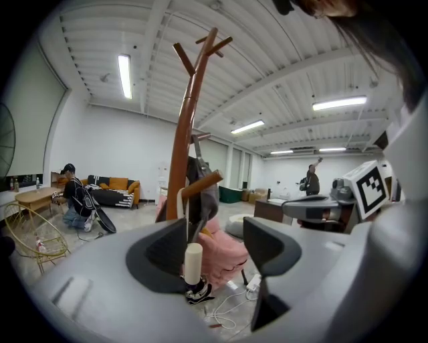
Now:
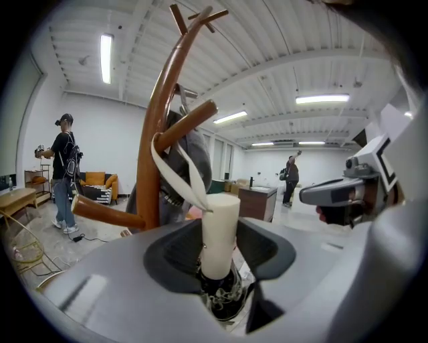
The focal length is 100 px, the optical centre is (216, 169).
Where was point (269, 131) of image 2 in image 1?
[287, 139]
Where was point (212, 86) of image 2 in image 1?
[228, 98]
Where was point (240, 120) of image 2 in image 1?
[257, 129]
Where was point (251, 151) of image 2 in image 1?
[270, 159]
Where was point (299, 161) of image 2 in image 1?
[320, 169]
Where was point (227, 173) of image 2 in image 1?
[245, 182]
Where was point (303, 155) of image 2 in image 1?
[324, 163]
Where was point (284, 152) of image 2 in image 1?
[304, 160]
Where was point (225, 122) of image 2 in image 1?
[242, 132]
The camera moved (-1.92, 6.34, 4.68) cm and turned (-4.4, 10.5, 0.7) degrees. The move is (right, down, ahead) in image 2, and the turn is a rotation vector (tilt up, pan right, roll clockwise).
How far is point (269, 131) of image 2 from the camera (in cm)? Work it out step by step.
Same point in image 1: (287, 139)
Lens distortion: too large to triangulate
Depth: about 396.5 cm
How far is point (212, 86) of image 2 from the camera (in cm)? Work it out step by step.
Same point in image 1: (228, 98)
Lens distortion: too large to triangulate
Depth: about 191.6 cm
